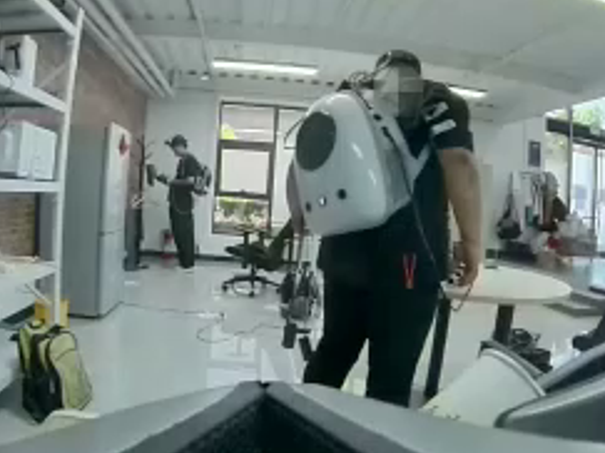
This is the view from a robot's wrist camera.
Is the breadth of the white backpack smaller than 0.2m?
No.
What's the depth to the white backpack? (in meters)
Depth: 0.961m.
